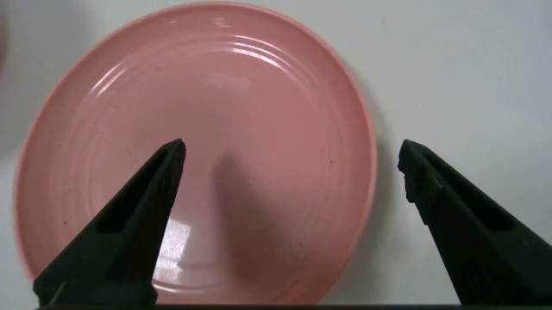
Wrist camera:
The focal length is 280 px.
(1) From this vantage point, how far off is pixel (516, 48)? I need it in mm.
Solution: Roughly 139 mm
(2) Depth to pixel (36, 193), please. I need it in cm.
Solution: Roughly 14.0 cm
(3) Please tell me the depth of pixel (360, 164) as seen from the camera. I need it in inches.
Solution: Roughly 5.1 in
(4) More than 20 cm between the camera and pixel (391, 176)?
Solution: No
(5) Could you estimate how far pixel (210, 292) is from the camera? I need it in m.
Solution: Roughly 0.126 m
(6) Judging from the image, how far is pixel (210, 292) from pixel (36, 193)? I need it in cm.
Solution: Roughly 10.1 cm
